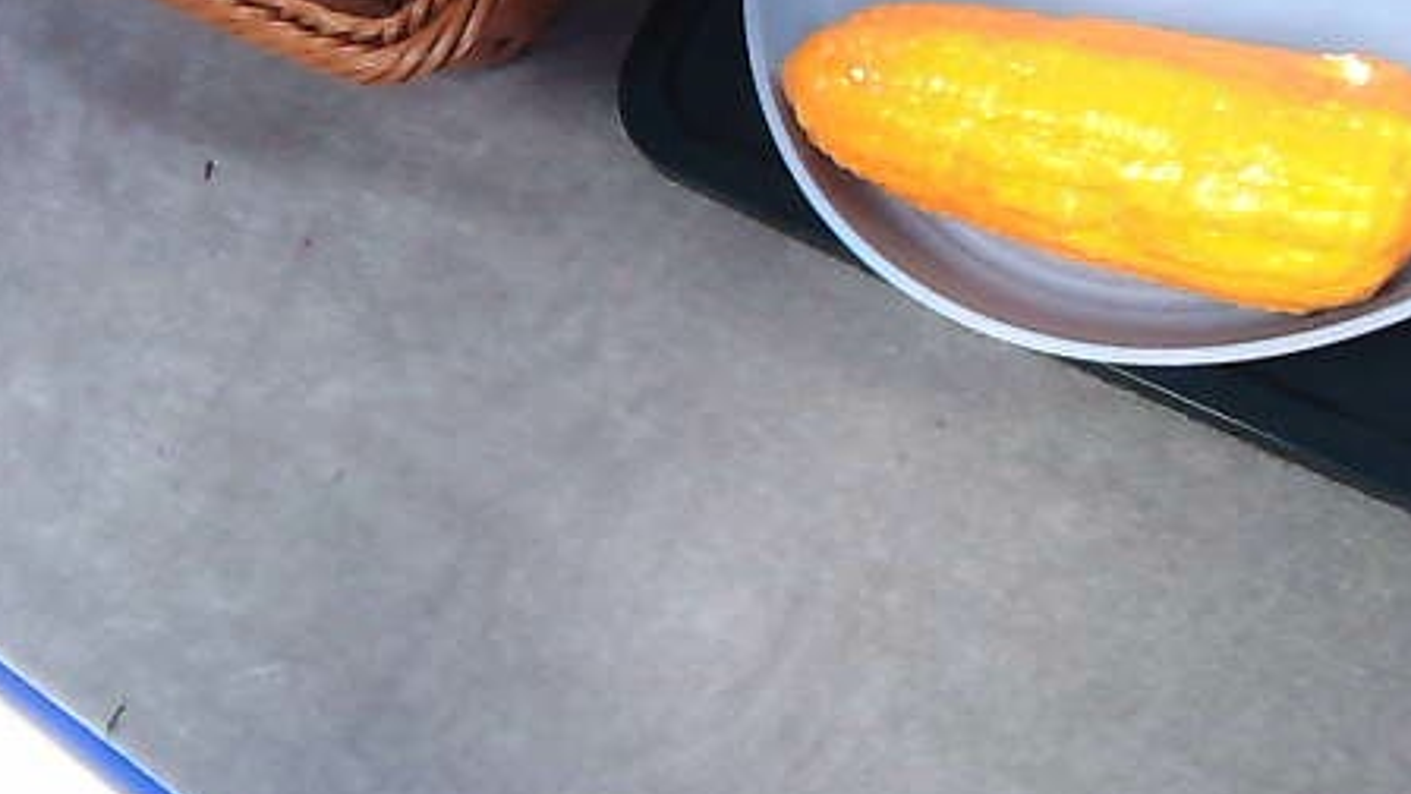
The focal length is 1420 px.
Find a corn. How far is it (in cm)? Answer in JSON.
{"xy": [1239, 171], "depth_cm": 25.9}
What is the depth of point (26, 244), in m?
0.44
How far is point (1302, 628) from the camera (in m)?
0.29
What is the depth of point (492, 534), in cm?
35.8
